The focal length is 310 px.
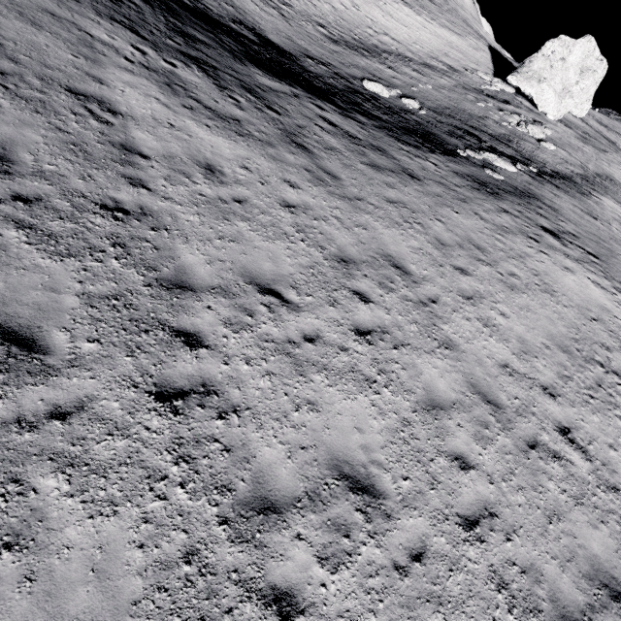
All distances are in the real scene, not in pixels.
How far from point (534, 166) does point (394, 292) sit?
65.6 ft

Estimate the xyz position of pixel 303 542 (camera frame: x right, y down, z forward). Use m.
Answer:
(-0.11, 3.48, 4.64)

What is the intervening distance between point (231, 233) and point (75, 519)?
5670 mm

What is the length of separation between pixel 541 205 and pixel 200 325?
1795 cm

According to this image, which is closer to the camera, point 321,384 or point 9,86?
point 321,384

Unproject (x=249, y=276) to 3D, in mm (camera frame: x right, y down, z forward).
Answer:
(-1330, -755, 6809)

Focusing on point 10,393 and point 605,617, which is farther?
point 605,617

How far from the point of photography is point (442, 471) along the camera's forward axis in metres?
6.12

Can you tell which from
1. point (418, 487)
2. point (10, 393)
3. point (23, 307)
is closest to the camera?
point (10, 393)

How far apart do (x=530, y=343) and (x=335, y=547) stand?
8020 mm

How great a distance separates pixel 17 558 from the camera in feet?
11.3

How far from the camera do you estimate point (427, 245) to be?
1000cm

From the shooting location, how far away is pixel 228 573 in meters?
4.12

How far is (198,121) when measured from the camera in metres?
9.23

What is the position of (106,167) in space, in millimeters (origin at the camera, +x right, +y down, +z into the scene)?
(-4520, -3167, 6871)

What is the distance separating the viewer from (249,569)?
13.9 feet

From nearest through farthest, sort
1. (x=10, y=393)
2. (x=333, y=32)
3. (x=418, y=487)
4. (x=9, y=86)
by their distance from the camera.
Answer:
(x=10, y=393) < (x=418, y=487) < (x=9, y=86) < (x=333, y=32)

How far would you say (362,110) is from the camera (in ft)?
52.2

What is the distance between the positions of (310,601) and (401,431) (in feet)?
10.1

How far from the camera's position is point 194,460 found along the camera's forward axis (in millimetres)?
4621

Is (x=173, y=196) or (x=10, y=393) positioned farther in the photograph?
(x=173, y=196)

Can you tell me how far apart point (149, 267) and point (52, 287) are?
4.96 feet

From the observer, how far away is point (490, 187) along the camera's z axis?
579 inches
